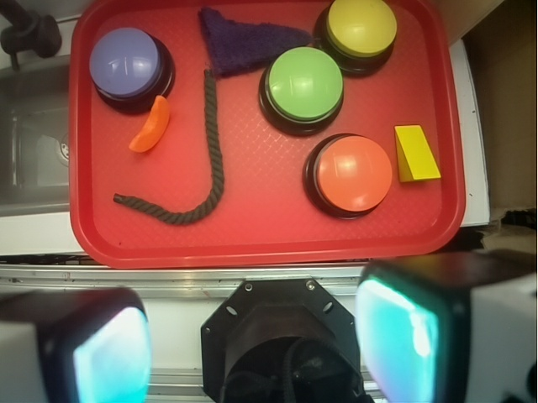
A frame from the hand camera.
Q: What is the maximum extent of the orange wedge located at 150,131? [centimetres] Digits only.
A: 5.7
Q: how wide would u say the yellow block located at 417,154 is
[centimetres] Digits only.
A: 3.7
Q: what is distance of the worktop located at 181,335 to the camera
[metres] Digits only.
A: 0.272
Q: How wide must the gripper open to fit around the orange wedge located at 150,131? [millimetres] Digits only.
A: 21
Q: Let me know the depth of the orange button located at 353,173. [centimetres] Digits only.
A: 25.4
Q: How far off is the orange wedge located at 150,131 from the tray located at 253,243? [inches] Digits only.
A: 5.8
